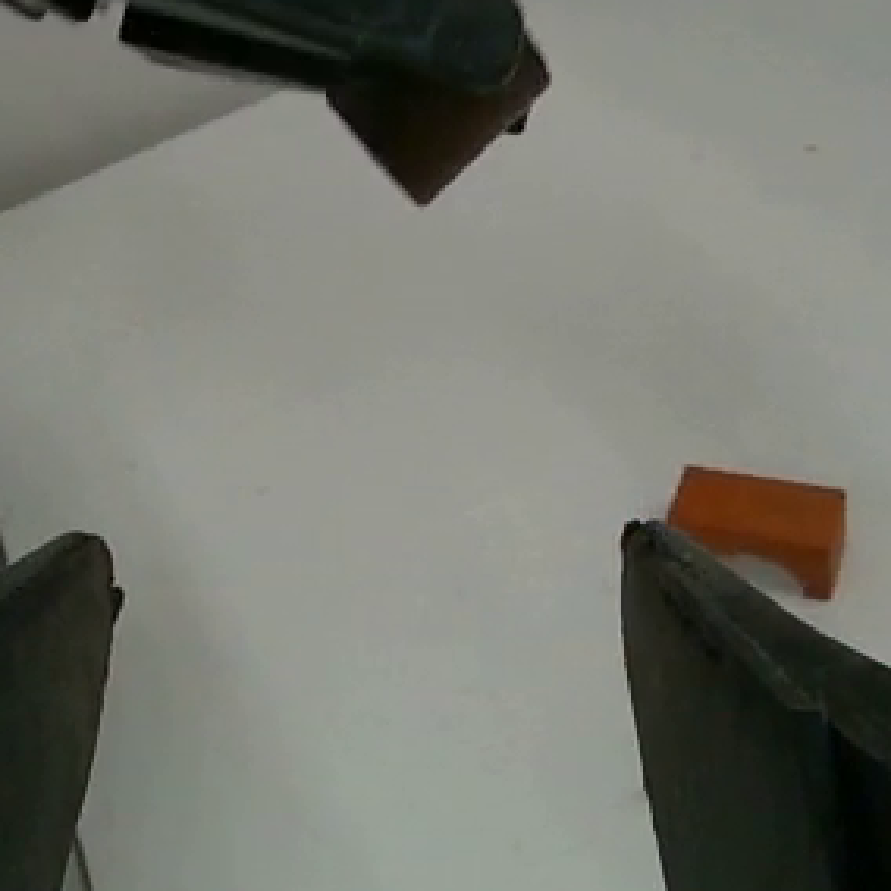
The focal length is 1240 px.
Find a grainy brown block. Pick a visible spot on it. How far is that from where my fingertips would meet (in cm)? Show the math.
Where the fingertips would meet: pixel (364, 554), depth ≈ 14.9 cm
Grainy brown block: pixel (789, 525), depth ≈ 43.7 cm
Ahead = object depth − fingertip depth = 43.7 − 14.9 = 28.8 cm
Right of the fingertips ≈ 14.0 cm
Down from the fingertips ≈ 2.7 cm
Total distance = √(ahead² + right² + down²) = √(28.8² + 14.0² + 2.7²) = 32.1 cm
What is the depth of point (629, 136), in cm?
68.4
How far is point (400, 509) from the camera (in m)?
0.527
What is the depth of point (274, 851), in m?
0.427
